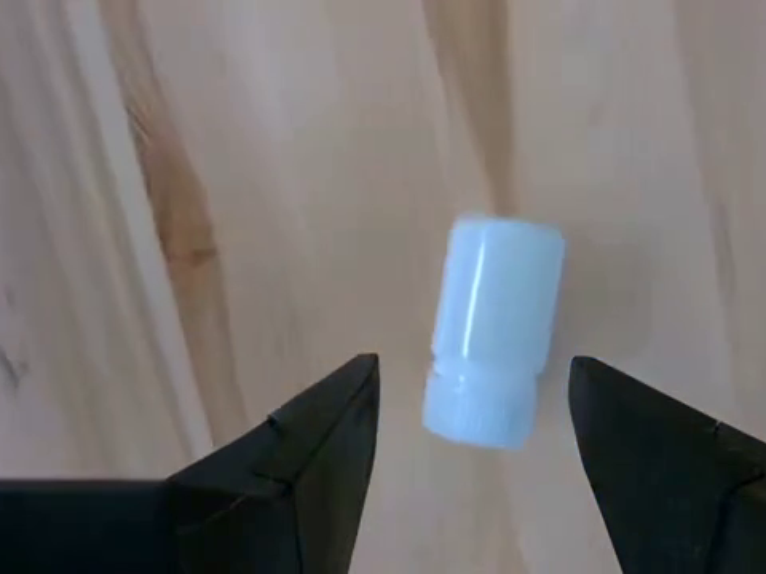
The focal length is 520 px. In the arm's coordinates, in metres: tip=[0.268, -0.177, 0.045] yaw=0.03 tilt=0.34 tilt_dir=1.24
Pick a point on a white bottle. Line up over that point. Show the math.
White bottle: pixel (492, 332)
Going straight down, the gripper lands at: (472, 368)
Gap right in the image ≈ 0.005 m
Gap up in the image ≈ 0.009 m
Image right, in the arm's axes = (cos(yaw), sin(yaw)) = (cos(0.03), sin(0.03)) = (1.000, 0.030)
Image up, in the arm's axes = (-sin(yaw), cos(yaw)) = (-0.030, 1.000)
Move = gap right · image right + gap up · image up = 0.005 · (1.000, 0.030) + 0.009 · (-0.030, 1.000) = (0.005, 0.009) m
New position = tip + move = (0.268, -0.177) + (0.005, 0.009) = (0.273, -0.168) m
Length of the move = √(0.005² + 0.009²) = 0.010 m
Already lined up (within 0.02 m)? 0.010 < 0.02, so yes
